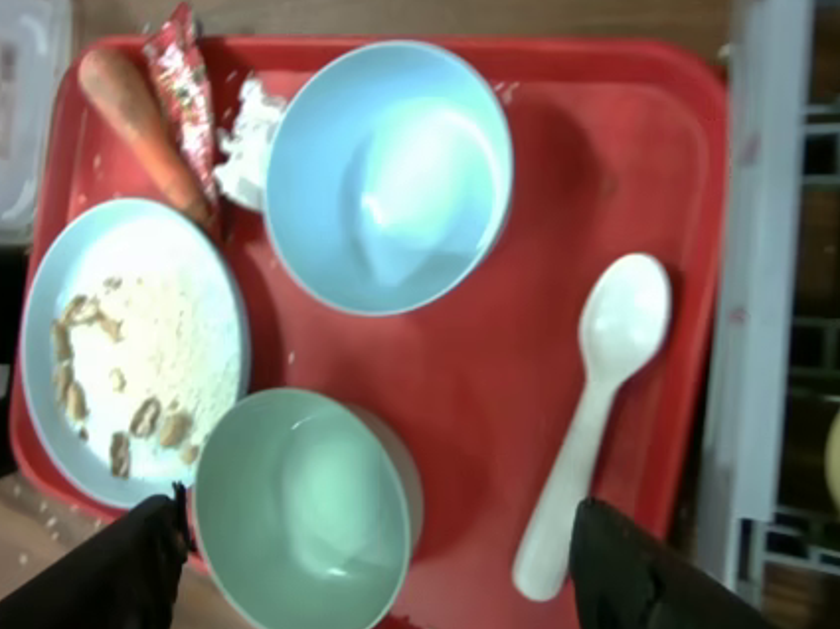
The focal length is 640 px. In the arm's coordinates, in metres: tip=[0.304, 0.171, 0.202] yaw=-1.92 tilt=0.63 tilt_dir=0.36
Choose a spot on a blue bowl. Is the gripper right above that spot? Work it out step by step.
Blue bowl: pixel (392, 149)
Spot straight below the gripper: (577, 391)
Offset right in the image ~ -0.090 m
Offset up in the image ~ 0.116 m
Image right, in the arm's axes = (cos(yaw), sin(yaw)) = (cos(-1.92), sin(-1.92)) = (-0.342, -0.940)
Image up, in the arm's axes = (-sin(yaw), cos(yaw)) = (0.940, -0.342)
Move = offset right * image right + offset up * image up = -0.090 * (-0.342, -0.940) + 0.116 * (0.940, -0.342) = (0.140, 0.045) m
Goal = tip + move = (0.304, 0.171) + (0.140, 0.045) = (0.444, 0.216) m
Distance to move = sqrt(0.140**2 + 0.045**2) = 0.147 m
Lined up (within 0.02 m)? 0.147 >= 0.02, so no
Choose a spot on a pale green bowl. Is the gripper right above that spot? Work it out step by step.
Pale green bowl: pixel (309, 485)
Spot straight below the gripper: (577, 391)
Offset right in the image ~ -0.139 m
Offset up in the image ~ -0.058 m
Image right, in the arm's axes = (cos(yaw), sin(yaw)) = (cos(-1.92), sin(-1.92)) = (-0.342, -0.940)
Image up, in the arm's axes = (-sin(yaw), cos(yaw)) = (0.940, -0.342)
Move = offset right * image right + offset up * image up = -0.139 * (-0.342, -0.940) + (-0.058) * (0.940, -0.342) = (-0.007, 0.150) m
Goal = tip + move = (0.304, 0.171) + (-0.007, 0.150) = (0.297, 0.321) m
Distance to move = sqrt((-0.007)**2 + 0.150**2) = 0.150 m
Lined up (within 0.02 m)? 0.150 >= 0.02, so no
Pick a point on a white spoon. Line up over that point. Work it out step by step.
White spoon: pixel (625, 315)
Spot straight below the gripper: (577, 391)
Offset right in the image ~ 0.020 m
Offset up in the image ~ 0.033 m
Image right, in the arm's axes = (cos(yaw), sin(yaw)) = (cos(-1.92), sin(-1.92)) = (-0.342, -0.940)
Image up, in the arm's axes = (-sin(yaw), cos(yaw)) = (0.940, -0.342)
Move = offset right * image right + offset up * image up = 0.020 * (-0.342, -0.940) + 0.033 * (0.940, -0.342) = (0.024, -0.030) m
Goal = tip + move = (0.304, 0.171) + (0.024, -0.030) = (0.328, 0.141) m
Distance to move = sqrt(0.024**2 + (-0.030)**2) = 0.038 m
Lined up to begin with (within 0.02 m)? 0.038 >= 0.02, so no
